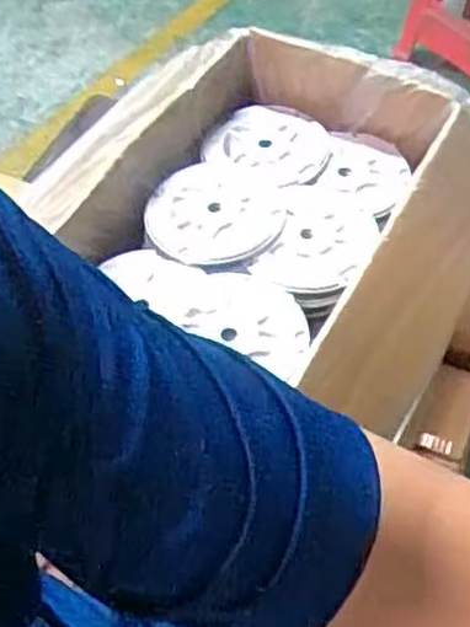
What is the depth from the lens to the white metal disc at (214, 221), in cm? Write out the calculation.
Opposite edges: (142, 215), (286, 215)
True span across the view ≈ 14.6 cm
Apparent span = 286 − 142 = 144 px
Focal length ≈ 830 px
Distance from the camera = focal length × true span ÷ apparent span = 830 × 14.6 ÷ 144 = 84.2 cm
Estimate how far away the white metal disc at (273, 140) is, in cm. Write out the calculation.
Opposite edges: (213, 130), (326, 165)
True span across the view ≈ 13.1 cm
Apparent span = √((326 − 213)² + (165 − 130)²) = 118 px
Distance from the camera = focal length × true span ÷ apparent span = 830 × 13.1 ÷ 118 = 92.1 cm
